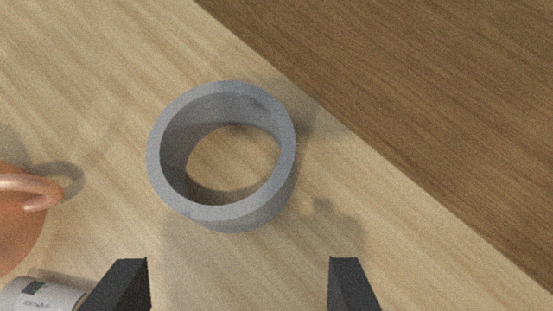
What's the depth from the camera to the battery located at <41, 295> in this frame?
Depth: 203 mm.
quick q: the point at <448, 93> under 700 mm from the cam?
No.
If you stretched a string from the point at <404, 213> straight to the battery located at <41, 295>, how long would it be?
237 mm
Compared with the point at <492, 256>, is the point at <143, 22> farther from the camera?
Yes.
